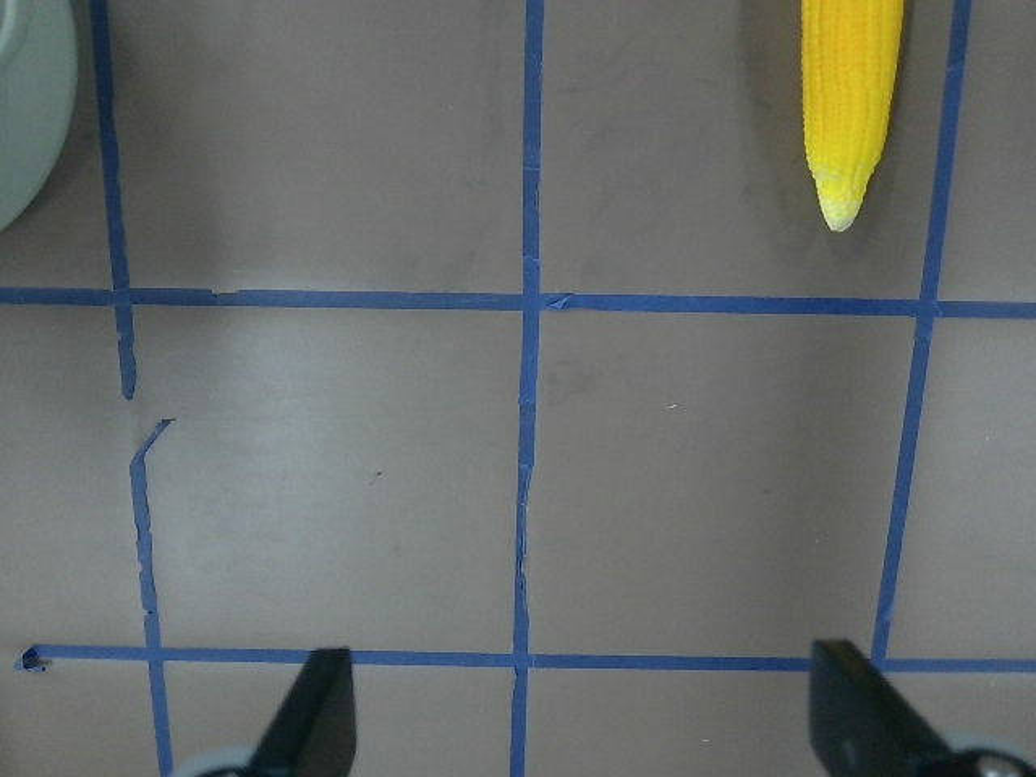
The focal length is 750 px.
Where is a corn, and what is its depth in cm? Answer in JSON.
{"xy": [850, 36], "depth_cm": 37.7}
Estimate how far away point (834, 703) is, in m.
0.134
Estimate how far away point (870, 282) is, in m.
0.446
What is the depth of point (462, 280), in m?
0.446
